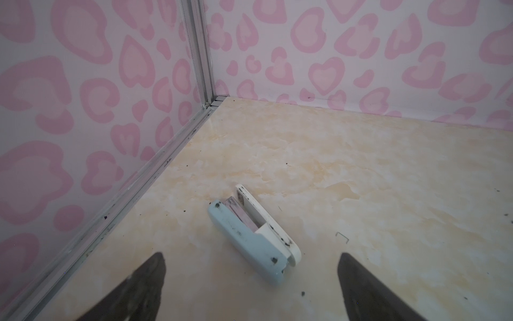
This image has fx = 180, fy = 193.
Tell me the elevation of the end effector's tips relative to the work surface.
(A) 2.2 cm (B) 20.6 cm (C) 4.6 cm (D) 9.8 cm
D
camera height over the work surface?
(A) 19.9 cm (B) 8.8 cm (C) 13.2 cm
A
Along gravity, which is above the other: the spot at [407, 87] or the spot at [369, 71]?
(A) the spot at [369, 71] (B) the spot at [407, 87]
A
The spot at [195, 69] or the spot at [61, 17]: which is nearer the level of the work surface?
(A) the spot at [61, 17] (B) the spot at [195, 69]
B
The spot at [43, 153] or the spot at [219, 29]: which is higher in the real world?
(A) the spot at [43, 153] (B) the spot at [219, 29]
B
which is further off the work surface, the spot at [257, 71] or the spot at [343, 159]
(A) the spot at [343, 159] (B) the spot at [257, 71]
B
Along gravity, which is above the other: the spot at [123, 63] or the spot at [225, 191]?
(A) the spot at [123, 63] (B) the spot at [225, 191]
A
